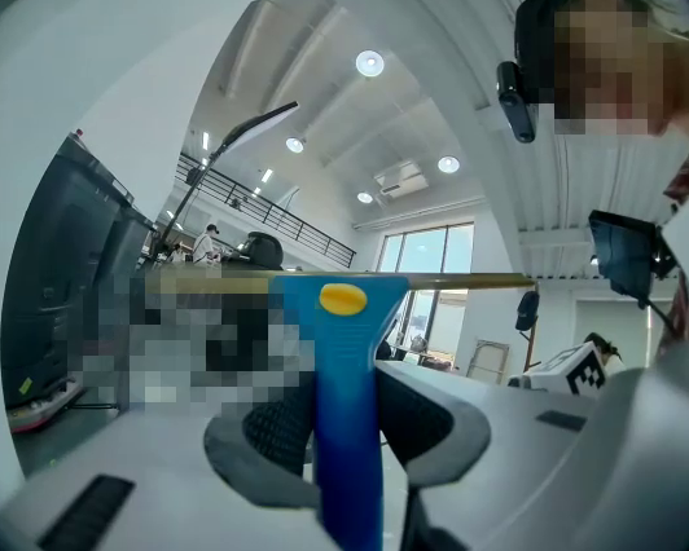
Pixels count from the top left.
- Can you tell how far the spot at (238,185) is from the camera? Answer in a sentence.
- Its depth is about 16.9 feet.
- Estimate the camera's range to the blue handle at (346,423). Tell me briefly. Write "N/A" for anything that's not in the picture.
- 0.3 feet from the camera.
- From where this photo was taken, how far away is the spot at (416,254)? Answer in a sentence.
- I'd estimate 18.9 feet.
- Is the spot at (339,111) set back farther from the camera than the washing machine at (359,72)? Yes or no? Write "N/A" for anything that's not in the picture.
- N/A
